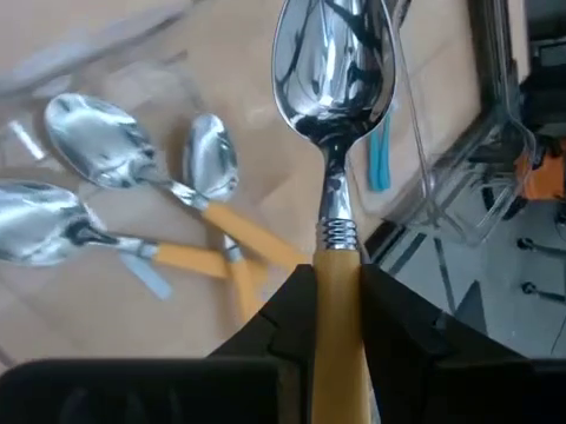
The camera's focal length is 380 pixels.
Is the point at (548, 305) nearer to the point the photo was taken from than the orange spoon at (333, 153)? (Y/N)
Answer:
N
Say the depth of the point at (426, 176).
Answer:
46.7 centimetres
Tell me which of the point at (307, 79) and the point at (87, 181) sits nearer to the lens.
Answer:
The point at (307, 79)
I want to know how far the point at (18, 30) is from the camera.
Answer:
18.9 centimetres
